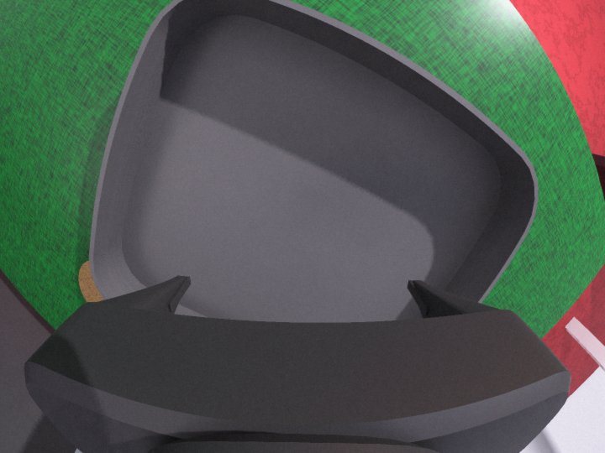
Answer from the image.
- Let me know how far beyond the spot at pixel (259, 65) the spot at pixel (587, 122) sits along the viewing direction.
- Approx. 0.717 metres
- Tell me whether the spot at pixel (520, 259) is closer to the camera than the tray @ (299, 172). Return a boolean.
- False
- distance from the tray @ (299, 172) to the spot at pixel (109, 217)?
- Approx. 0.156 metres
- From the camera, how far is the spot at pixel (109, 217)?
- Approx. 0.184 metres
- Please tell me the depth of the spot at pixel (395, 125) as seen from the camera.
- Approx. 0.189 metres
- Need depth of the spot at pixel (406, 164) from the camera.
- Approx. 0.199 metres
